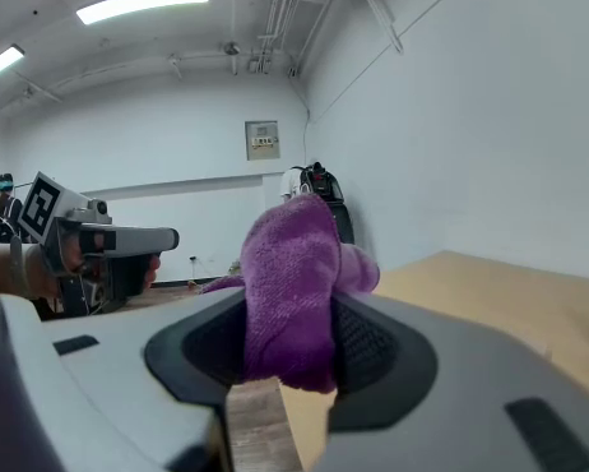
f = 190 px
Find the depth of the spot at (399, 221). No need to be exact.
132 cm
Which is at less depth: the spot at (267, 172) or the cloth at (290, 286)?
The cloth at (290, 286)
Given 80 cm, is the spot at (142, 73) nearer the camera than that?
No
